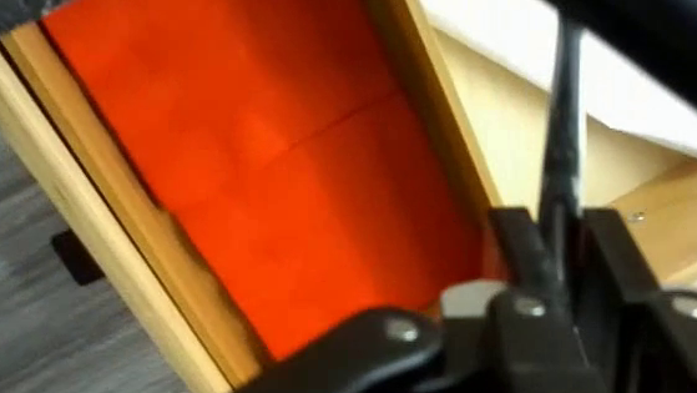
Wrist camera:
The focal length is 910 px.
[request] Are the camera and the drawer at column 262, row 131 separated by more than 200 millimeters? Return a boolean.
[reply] true
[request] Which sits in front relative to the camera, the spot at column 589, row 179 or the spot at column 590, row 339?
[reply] spot at column 590, row 339
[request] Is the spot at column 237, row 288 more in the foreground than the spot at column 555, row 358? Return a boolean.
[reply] false
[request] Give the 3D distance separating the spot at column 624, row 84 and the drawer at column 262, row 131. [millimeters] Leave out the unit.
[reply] 192
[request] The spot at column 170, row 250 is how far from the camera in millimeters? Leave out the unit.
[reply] 444
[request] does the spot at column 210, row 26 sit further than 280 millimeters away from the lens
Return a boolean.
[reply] true
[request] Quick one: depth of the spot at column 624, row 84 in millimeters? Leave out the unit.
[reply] 477
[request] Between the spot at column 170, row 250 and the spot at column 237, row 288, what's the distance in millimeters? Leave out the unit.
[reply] 50
